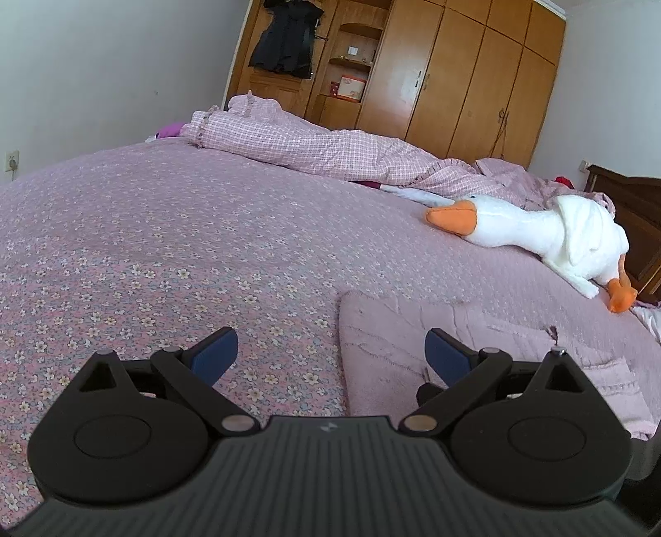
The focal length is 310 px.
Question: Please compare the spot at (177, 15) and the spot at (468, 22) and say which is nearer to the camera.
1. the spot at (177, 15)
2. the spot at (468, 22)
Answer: 1

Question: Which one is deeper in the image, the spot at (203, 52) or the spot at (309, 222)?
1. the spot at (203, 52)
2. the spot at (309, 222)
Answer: 1

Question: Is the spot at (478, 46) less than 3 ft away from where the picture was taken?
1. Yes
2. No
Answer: 2

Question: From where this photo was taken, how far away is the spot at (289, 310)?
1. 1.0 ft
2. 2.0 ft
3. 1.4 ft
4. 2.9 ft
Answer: 1

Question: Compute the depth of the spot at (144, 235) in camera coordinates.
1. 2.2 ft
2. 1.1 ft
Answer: 2

